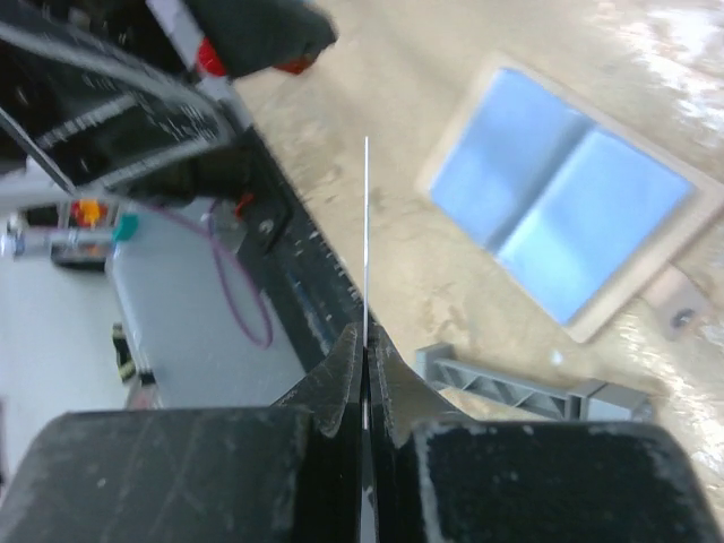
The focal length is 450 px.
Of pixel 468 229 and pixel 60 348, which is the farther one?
pixel 60 348

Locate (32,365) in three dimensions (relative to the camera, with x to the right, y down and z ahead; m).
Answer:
(-1.698, 0.439, 2.203)

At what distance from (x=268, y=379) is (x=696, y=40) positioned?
17.75 inches

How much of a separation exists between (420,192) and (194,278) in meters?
0.410

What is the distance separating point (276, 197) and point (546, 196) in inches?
11.06

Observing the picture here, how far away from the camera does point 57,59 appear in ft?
0.471

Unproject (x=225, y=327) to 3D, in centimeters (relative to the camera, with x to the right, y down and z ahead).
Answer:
(-18.3, 6.2, 55.9)

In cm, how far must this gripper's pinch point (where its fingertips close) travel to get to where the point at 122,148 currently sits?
11.0

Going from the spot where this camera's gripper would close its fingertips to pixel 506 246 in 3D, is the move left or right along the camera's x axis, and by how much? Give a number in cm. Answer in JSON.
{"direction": "right", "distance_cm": 8.4}

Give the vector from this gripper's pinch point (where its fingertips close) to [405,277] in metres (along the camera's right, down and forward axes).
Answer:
(0.028, -0.018, 0.198)

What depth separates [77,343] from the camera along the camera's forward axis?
7.797ft

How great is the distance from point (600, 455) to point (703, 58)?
24.9 cm

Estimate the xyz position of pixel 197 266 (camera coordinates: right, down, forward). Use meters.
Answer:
(-0.237, -0.016, 0.607)

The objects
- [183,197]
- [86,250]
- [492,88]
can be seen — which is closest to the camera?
[492,88]

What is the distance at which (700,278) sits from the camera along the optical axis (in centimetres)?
21.0

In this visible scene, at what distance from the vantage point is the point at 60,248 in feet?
2.665

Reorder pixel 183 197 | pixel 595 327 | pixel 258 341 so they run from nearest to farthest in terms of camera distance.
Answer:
pixel 595 327 → pixel 183 197 → pixel 258 341

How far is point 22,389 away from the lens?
2.119m

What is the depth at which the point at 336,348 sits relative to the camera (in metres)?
0.114

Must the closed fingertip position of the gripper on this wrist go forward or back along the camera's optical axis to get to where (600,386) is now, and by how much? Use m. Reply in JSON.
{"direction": "forward", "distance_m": 0.087}

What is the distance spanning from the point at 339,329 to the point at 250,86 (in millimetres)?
294

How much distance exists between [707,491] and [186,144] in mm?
279

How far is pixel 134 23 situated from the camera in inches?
8.65

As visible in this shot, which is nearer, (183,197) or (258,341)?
(183,197)

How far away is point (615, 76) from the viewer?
23.0cm

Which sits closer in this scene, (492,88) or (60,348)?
(492,88)

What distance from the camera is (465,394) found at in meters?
0.313
